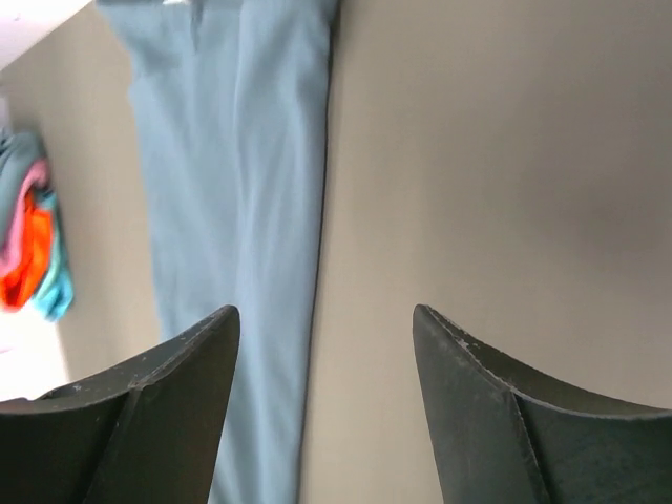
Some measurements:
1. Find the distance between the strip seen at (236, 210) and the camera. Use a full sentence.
The strip seen at (236, 210) sits 307 millimetres from the camera.
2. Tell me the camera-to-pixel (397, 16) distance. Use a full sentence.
Pixel (397, 16) is at a depth of 196 millimetres.
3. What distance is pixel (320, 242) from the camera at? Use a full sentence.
Pixel (320, 242) has a depth from the camera of 260 millimetres.
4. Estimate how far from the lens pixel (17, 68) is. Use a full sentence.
Pixel (17, 68) has a depth from the camera of 589 millimetres.
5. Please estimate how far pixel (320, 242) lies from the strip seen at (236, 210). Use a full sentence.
The 3D distance between pixel (320, 242) and the strip seen at (236, 210) comes to 84 millimetres.
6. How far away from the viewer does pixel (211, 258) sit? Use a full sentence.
From where the picture was taken, pixel (211, 258) is about 346 millimetres away.
